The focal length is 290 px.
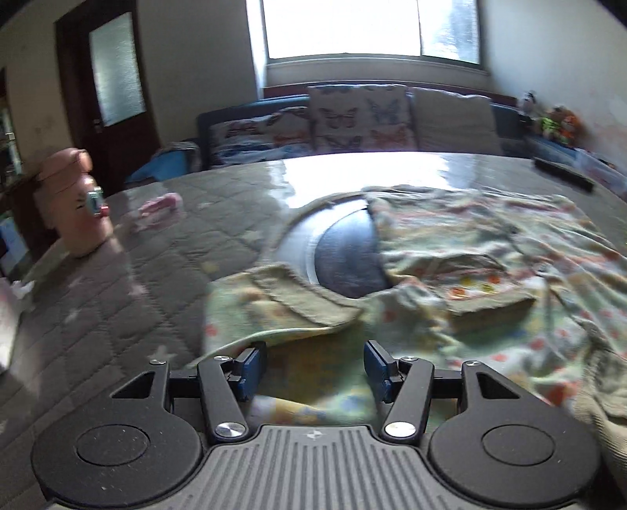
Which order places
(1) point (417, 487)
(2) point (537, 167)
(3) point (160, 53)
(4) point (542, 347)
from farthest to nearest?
(3) point (160, 53)
(2) point (537, 167)
(4) point (542, 347)
(1) point (417, 487)

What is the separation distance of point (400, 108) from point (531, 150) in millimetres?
1015

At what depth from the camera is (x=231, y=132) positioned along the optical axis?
5.003 feet

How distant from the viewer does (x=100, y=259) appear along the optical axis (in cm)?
30.1

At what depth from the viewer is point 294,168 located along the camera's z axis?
46.5cm

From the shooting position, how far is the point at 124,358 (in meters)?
0.18

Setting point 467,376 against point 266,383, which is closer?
point 467,376

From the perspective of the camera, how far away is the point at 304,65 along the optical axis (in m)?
1.94

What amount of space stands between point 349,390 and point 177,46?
2.15 metres

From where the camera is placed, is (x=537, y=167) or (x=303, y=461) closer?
(x=303, y=461)

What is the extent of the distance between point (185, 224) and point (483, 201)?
1.241 ft

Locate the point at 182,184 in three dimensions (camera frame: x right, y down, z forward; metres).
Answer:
(-0.246, -0.167, 0.477)

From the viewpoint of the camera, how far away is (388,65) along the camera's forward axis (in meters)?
1.94

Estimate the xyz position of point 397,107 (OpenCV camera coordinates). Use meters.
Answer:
(0.479, -0.990, 1.463)

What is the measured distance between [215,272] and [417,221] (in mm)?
215

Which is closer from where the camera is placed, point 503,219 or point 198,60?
point 503,219

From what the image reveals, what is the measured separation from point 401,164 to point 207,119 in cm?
159.0

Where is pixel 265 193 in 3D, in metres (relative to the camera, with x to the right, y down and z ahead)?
(-0.071, -0.114, 0.389)

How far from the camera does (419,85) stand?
185.4 cm

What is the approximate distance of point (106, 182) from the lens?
1.98 m

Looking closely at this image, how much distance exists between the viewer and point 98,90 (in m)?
1.55

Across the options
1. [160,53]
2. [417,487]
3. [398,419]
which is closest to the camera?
[417,487]

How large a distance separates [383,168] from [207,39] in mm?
1800
